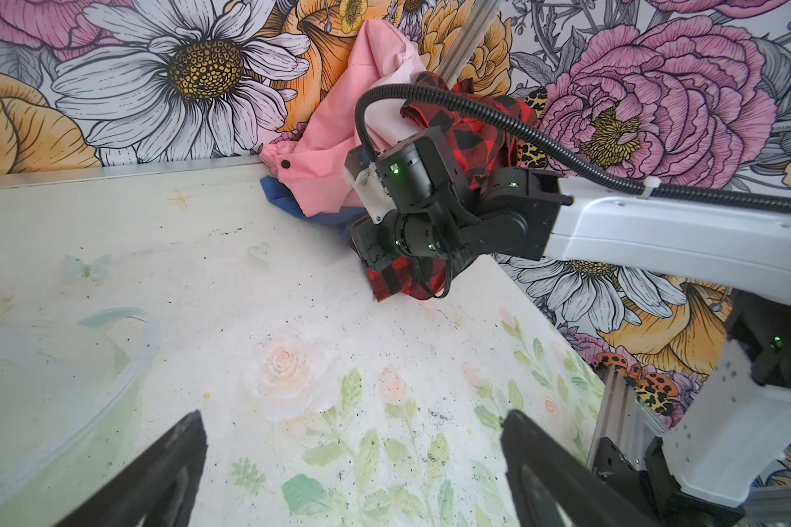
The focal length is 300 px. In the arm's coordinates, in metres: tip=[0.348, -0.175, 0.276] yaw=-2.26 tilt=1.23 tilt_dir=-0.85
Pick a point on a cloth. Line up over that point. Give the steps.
Cloth: at (484, 148)
Spot straight below the gripper: (236, 512)
Gap right in the image ≈ 0.228 m
Gap up in the image ≈ 0.382 m
Image right, in the arm's axes = (cos(yaw), sin(yaw)) = (cos(-2.26), sin(-2.26)) = (-0.636, -0.772)
Image up, in the arm's axes = (-sin(yaw), cos(yaw)) = (0.772, -0.636)
Move = gap right × image right + gap up × image up = 0.228 × (-0.636, -0.772) + 0.382 × (0.772, -0.636) = (0.150, -0.419) m
Goal = tip + move = (0.348, -0.175) + (0.150, -0.419) = (0.498, -0.594) m
Length of the move = √(0.150² + (-0.419)²) = 0.445 m
Lined up already (within 0.02 m)? 0.445 ≥ 0.02, so no
